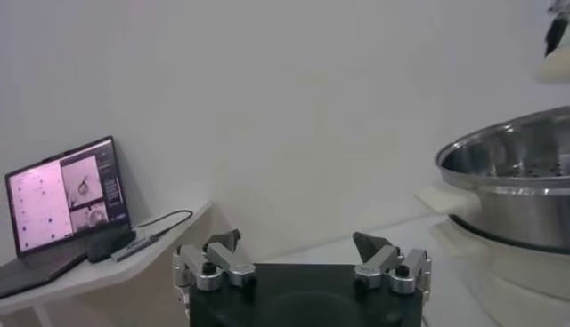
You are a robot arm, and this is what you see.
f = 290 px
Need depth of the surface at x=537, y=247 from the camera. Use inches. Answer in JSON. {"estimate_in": 11}
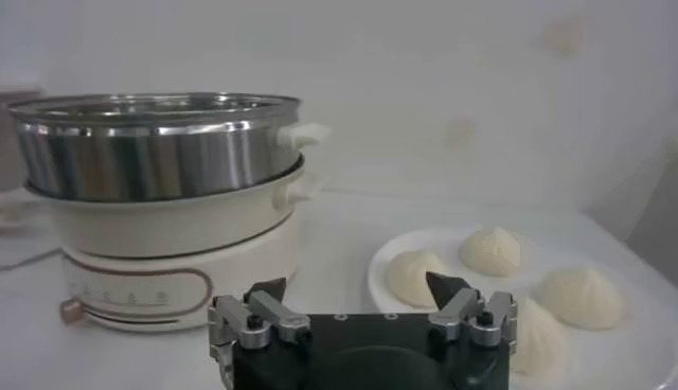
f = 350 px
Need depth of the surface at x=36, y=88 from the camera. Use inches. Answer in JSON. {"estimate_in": 34}
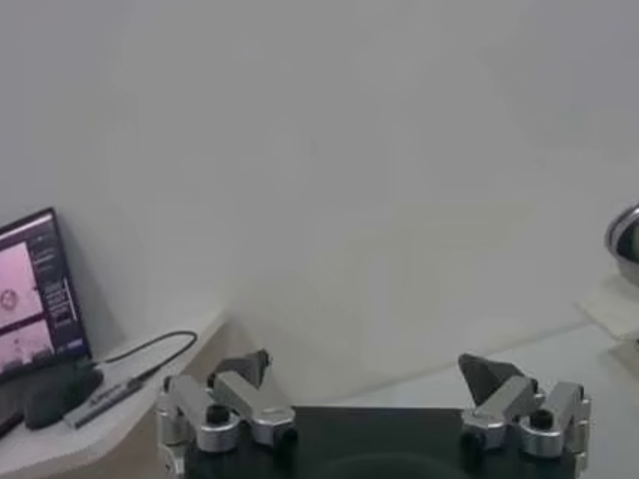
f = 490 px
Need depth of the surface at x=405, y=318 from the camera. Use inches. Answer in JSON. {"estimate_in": 30}
